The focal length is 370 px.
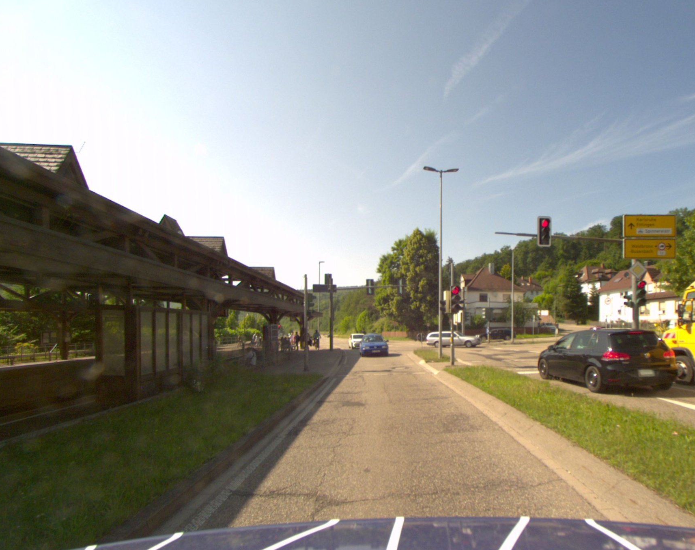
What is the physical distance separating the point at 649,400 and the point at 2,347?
37.4 meters

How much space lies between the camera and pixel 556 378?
899 centimetres

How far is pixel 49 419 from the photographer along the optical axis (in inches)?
365

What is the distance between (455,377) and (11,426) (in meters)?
10.8

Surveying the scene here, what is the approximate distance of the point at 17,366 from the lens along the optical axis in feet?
75.9

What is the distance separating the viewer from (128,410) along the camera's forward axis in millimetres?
8384

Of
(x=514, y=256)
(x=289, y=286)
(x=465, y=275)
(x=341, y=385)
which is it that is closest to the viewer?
(x=341, y=385)

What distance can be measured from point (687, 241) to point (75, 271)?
32058 millimetres

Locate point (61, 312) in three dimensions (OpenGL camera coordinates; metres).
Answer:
(-18.10, -2.70, -26.86)

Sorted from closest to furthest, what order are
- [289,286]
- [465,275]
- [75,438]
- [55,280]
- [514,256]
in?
[75,438], [55,280], [289,286], [514,256], [465,275]

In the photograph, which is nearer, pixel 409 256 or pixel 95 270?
pixel 95 270

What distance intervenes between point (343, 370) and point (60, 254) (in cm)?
1143

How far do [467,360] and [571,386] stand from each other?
928cm

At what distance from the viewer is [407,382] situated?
11.6 metres

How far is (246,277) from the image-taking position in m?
21.0

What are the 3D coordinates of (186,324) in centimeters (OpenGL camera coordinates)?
(-449, -150, -1129)

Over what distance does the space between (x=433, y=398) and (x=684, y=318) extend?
6.49m

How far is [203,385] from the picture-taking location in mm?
10147

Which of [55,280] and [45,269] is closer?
[45,269]

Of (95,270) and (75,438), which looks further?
(95,270)

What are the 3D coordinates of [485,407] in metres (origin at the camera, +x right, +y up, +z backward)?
(2.79, -2.62, -6.79)

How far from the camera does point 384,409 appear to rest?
297 inches

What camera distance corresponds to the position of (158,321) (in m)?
9.94
